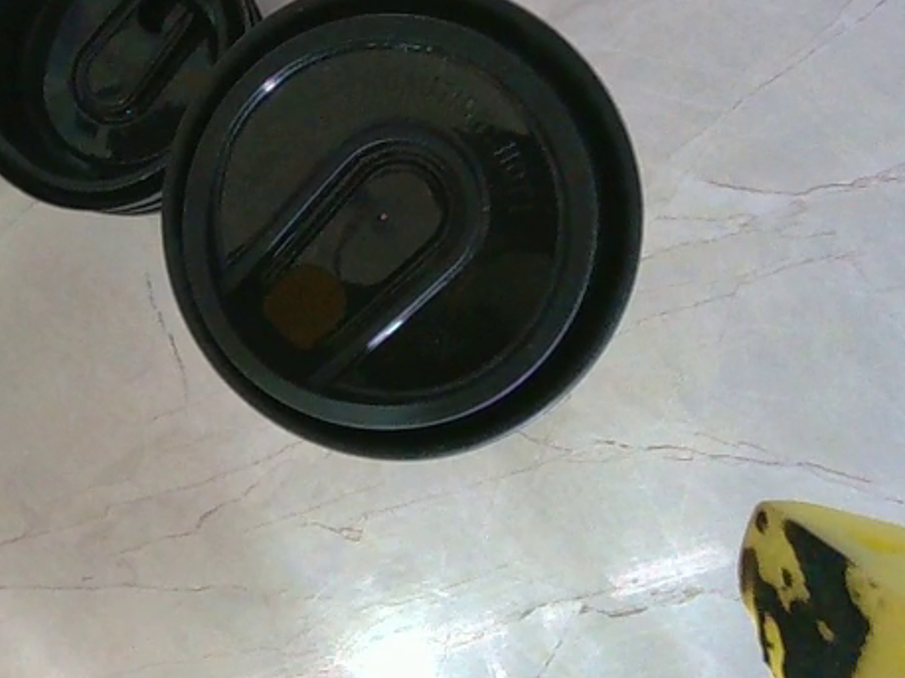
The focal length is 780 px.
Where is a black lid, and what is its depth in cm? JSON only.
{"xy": [402, 202], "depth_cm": 13.4}
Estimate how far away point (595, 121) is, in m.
0.133
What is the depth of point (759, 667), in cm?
24.1
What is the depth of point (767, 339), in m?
0.234
